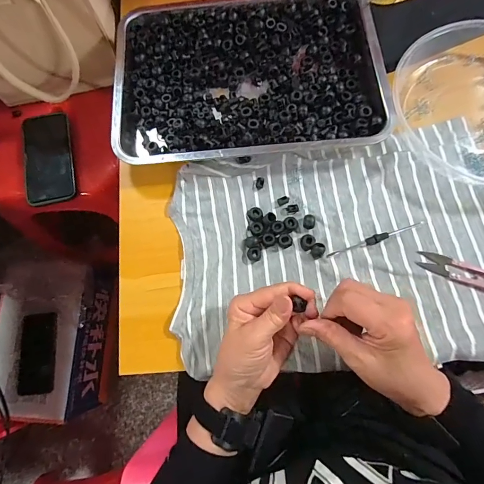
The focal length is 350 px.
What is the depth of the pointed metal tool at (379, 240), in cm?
40.3
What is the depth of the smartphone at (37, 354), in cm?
77.0
